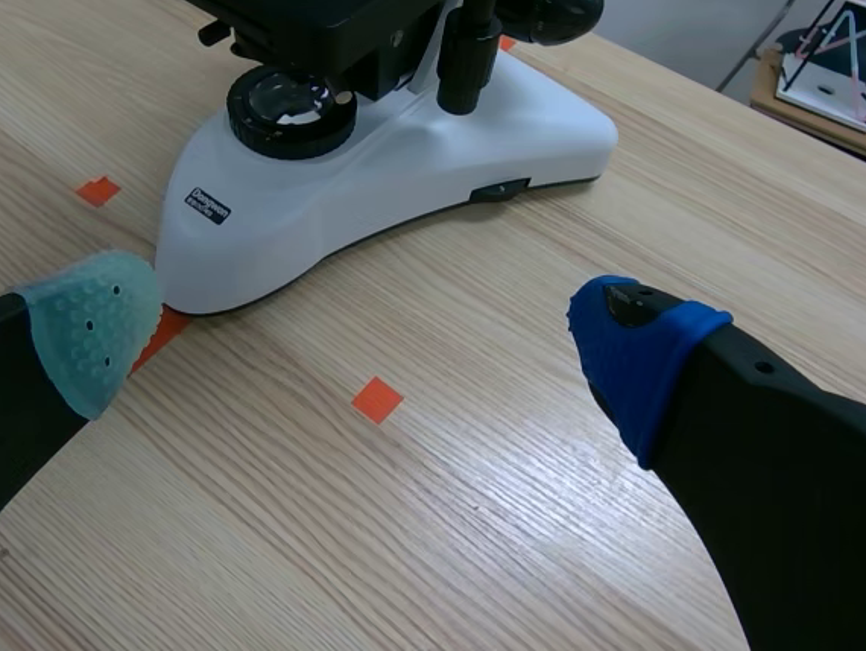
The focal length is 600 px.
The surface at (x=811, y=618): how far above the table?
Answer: 212 mm
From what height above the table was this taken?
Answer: 284 mm
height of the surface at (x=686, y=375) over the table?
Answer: 206 mm
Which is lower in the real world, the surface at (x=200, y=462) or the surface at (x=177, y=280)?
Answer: the surface at (x=200, y=462)
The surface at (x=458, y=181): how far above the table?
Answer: 36 mm
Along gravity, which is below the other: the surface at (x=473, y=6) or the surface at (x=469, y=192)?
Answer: the surface at (x=469, y=192)
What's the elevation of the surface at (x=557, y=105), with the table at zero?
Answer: 54 mm
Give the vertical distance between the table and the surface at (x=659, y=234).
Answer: 0 mm
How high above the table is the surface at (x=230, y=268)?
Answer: 39 mm
